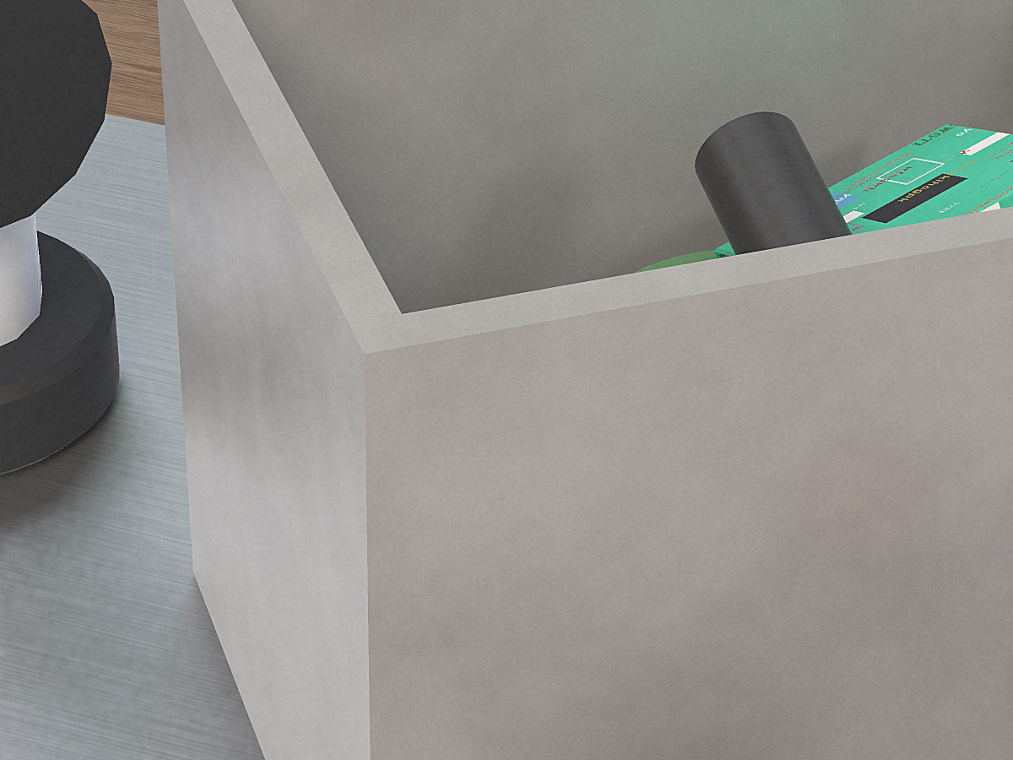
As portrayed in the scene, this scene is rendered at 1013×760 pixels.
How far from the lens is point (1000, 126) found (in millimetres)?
851

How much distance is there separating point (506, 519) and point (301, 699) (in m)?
0.126

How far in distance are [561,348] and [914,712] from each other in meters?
0.170

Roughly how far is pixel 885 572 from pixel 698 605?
5.0cm

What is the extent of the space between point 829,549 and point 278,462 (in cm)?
14.2

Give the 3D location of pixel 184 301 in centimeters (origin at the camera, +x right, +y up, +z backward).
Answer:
(-9.3, 2.3, -78.7)

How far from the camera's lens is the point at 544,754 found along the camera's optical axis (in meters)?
0.668

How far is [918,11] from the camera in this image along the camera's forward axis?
2.673 feet

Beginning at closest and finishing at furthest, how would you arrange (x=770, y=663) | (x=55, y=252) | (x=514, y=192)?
(x=770, y=663) < (x=514, y=192) < (x=55, y=252)

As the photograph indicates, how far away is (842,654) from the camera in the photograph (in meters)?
0.683

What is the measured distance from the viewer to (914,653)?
0.692 meters

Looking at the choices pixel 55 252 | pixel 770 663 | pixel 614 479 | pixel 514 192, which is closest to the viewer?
pixel 614 479

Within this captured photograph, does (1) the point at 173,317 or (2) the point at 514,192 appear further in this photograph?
(1) the point at 173,317

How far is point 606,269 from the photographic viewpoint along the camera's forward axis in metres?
0.832

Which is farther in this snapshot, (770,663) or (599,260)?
(599,260)

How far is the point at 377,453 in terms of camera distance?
0.597m

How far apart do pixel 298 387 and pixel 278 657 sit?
0.383 ft

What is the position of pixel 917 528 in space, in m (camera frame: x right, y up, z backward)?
(0.100, -0.036, -0.666)

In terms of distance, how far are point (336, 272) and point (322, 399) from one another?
3.8cm

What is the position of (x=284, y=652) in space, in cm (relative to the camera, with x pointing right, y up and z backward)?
(-6.0, -7.3, -73.4)

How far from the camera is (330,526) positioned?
0.646 metres

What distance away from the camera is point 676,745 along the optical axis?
682 mm
